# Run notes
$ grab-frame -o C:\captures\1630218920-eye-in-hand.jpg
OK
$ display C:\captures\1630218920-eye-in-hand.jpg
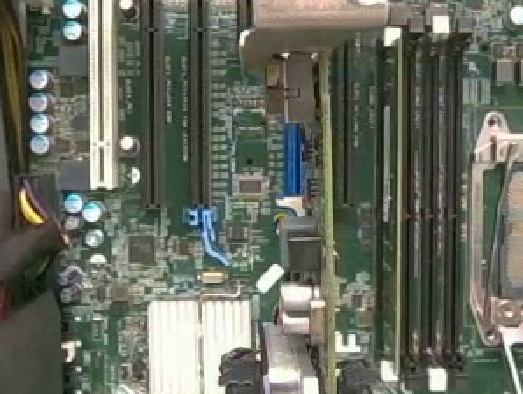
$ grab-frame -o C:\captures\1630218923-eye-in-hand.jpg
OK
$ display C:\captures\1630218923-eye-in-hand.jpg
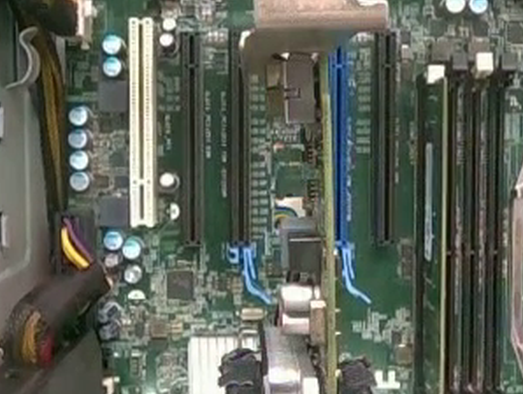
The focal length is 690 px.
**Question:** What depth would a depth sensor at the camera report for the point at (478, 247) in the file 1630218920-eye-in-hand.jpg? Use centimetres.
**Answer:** It's roughly 30.4 centimeters from the lens.

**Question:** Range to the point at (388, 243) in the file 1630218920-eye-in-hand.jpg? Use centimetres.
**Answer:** Looks like 29.9 centimeters.

